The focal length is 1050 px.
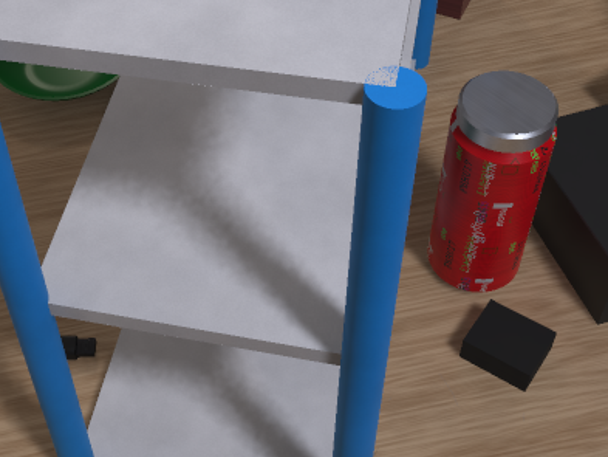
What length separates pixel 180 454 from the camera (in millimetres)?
624

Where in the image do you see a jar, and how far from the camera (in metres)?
(491,178), 0.622 metres

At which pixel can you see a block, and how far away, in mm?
[508,344], 668 mm

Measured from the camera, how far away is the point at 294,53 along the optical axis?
0.357m

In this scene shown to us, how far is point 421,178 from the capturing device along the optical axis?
77.7 cm

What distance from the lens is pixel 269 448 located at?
0.629 meters

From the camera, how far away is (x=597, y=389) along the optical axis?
26.48 inches

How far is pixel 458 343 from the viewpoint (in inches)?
27.18

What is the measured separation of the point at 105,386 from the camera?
2.136 feet
